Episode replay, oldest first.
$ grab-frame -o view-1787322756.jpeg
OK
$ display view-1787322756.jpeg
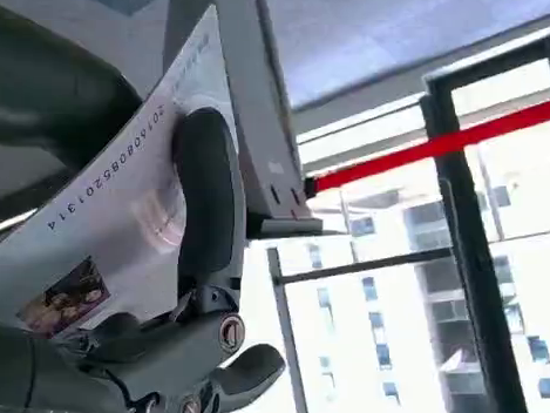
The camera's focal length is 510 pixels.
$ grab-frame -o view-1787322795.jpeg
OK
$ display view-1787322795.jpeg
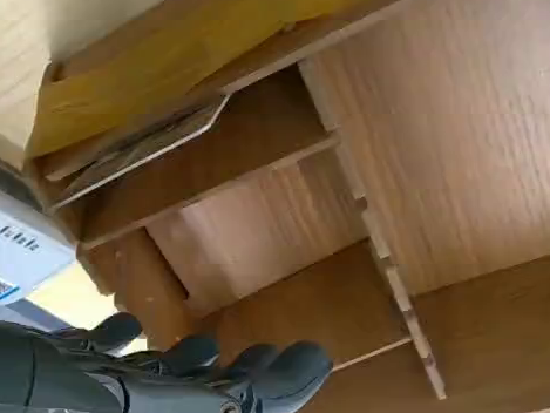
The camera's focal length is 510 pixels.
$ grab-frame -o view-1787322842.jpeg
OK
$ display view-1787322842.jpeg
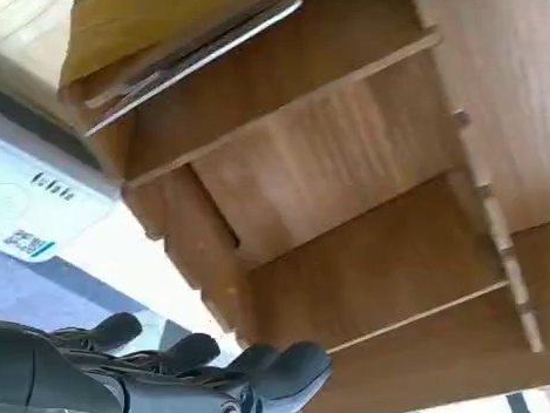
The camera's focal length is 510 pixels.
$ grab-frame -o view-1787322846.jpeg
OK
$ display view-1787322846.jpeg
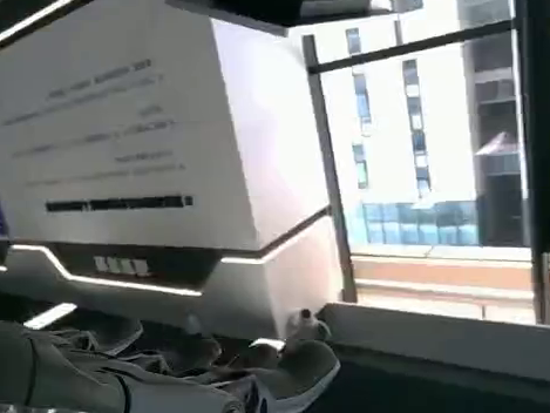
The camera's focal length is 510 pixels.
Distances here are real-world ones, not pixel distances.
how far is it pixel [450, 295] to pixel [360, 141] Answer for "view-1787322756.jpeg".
Roughly 1.27m.

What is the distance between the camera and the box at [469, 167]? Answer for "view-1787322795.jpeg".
Roughly 0.22m.

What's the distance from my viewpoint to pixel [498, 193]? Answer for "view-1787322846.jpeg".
Roughly 3.45m.

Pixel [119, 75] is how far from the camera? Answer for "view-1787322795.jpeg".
Roughly 0.18m.

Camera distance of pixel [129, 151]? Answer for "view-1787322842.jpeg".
Roughly 0.17m.

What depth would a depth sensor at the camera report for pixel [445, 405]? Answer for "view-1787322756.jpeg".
Roughly 3.39m.

